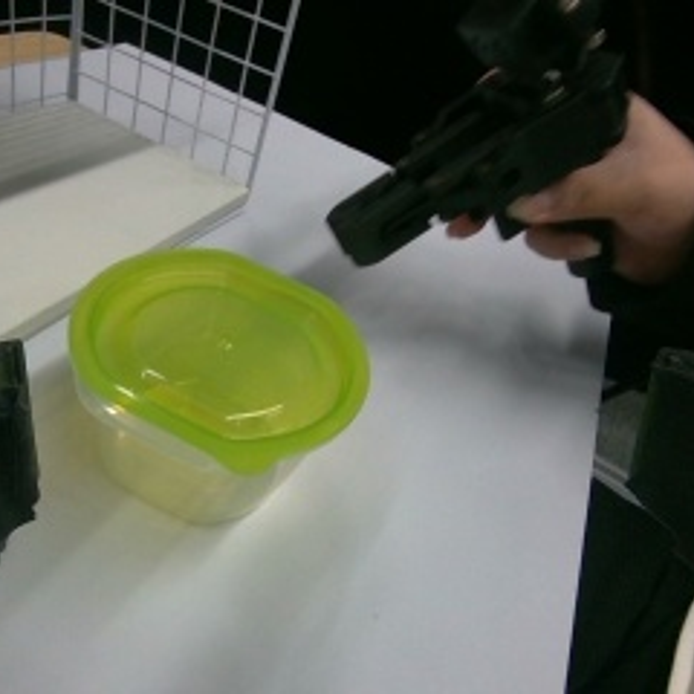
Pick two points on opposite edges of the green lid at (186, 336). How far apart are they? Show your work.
True size: about 10.1 cm
Edge pixels: (85, 286), (349, 418)
Size in pixels = sqrt((349 - 85)^2 + (418 - 286)^2) = 295 px
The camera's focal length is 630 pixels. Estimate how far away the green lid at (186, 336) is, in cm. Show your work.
Distance from the camera = focal length * true size / size in pixels = 630 * 10.1 / 295 = 21.6 cm
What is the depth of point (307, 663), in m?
0.203
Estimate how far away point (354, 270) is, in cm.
40.3
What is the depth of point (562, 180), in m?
0.282
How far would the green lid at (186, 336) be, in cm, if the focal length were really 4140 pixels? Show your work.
Distance from the camera = focal length * true size / size in pixels = 4140 * 10.1 / 295 = 141.7 cm
